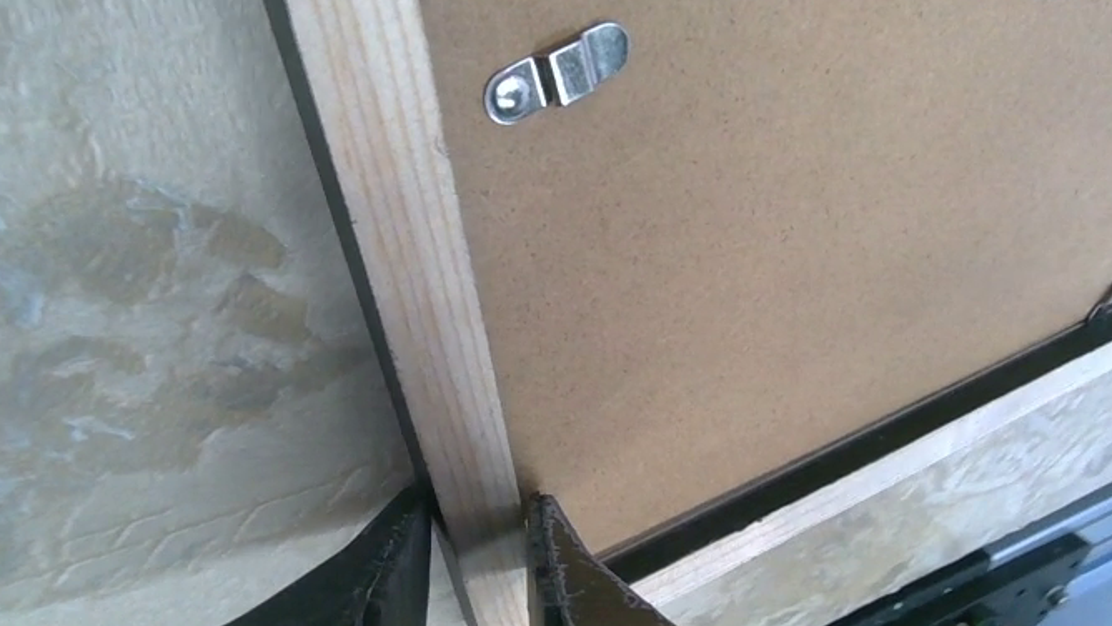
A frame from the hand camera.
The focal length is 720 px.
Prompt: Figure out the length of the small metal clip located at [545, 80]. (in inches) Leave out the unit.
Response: 1

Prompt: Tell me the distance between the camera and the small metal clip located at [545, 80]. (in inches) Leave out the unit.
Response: 4

